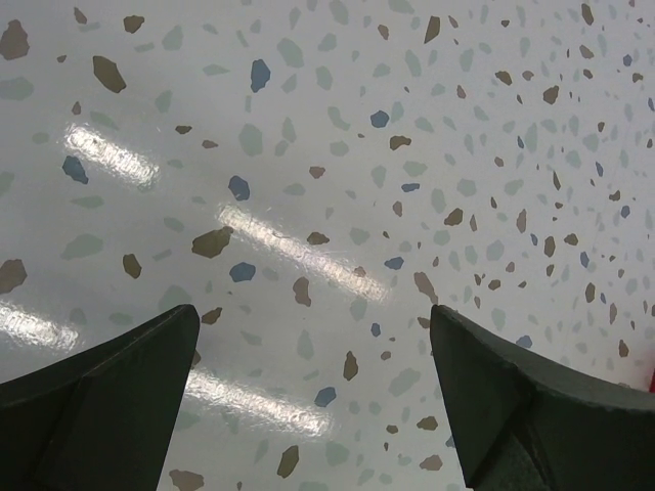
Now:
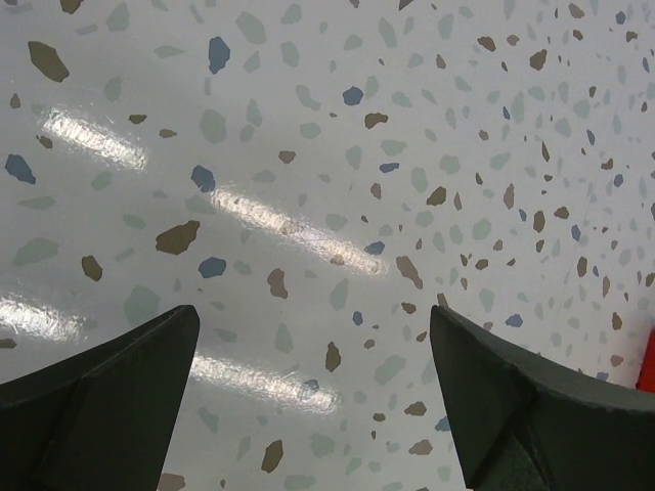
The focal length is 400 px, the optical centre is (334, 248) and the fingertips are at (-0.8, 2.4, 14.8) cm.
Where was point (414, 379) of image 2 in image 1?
[427, 393]
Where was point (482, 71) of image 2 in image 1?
[499, 102]
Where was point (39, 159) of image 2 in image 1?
[93, 161]
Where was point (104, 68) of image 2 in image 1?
[157, 82]
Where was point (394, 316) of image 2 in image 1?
[410, 330]
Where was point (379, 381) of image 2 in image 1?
[393, 392]
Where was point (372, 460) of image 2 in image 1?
[383, 472]
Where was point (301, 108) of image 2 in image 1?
[332, 128]
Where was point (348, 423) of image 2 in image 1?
[362, 434]
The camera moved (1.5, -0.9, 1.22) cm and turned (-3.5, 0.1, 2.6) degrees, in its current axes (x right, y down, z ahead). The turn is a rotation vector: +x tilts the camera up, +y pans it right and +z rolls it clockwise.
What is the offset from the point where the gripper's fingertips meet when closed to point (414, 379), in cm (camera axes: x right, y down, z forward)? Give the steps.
In image 1: (427, 393)
Lens distortion: small
With the camera's turn undone = (427, 393) rotated by (3.5, -0.1, -2.6) degrees = (430, 362)
Shift in y = 362 − 379 = -17 px
Pixels from centre = 362 − 248 = 114 px
Depth = (focal length × move down − pixels from centre × move ahead) ÷ shift = (400 × (-0.9) − 114 × 1.22) ÷ (-17) = (-360 − 139.08) ÷ (-17) = -499.08 ÷ (-17) = 29.4 cm
Right of the camera = (x − centre x) × depth ÷ focal length = (414 − 334) × 29.4 ÷ 400 = 5.9 cm
Down from the camera = (y − centre y) × depth ÷ focal length = (379 − 248) × 29.4 ÷ 400 = 9.6 cm
Offset = (right, down, depth) − fingertips = (5.9, 9.6, 29.4) − (-0.8, 2.4, 14.8) = (6.7, 7.2, 14.6) cm
Between the fingers? no
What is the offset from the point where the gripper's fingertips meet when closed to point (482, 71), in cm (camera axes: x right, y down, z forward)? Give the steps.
In image 1: (499, 102)
Lens distortion: small
With the camera's turn undone = (499, 102) rotated by (3.5, -0.1, -2.6) degrees = (495, 66)
Shift in x = 495 − 482 = 13 px
Pixels from centre = 495 − 334 = 161 px
Depth = (focal length × move right − pixels from centre × move ahead) ÷ shift = (400 × 1.5 − 161 × 1.22) ÷ 13 = (600 − 196.42) ÷ 13 = 403.58 ÷ 13 = 31.0 cm
Right of the camera ≈ 11.7 cm
Down from the camera ≈ -14.0 cm
Offset = (right, down, depth) − fingertips = (11.7, -14.0, 31.0) − (-0.8, 2.4, 14.8) = (12.5, -16.4, 16.2) cm
Between the fingers? no
